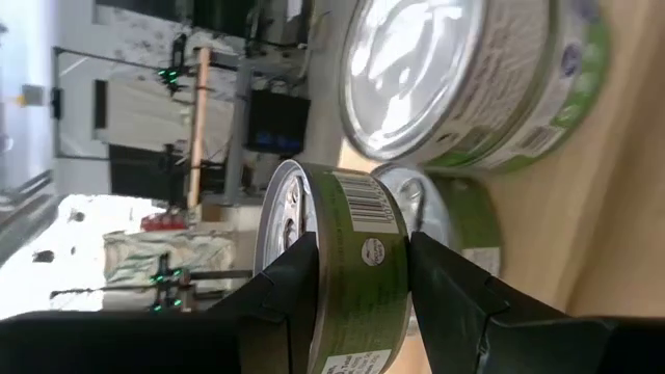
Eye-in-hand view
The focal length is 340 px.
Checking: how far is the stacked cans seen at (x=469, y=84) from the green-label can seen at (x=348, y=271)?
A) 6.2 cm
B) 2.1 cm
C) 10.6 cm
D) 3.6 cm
A) 6.2 cm
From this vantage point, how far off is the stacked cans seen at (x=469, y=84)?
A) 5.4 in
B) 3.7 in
B) 3.7 in
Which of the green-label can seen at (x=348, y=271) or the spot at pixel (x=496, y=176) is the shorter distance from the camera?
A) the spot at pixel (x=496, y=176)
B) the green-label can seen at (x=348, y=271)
B) the green-label can seen at (x=348, y=271)
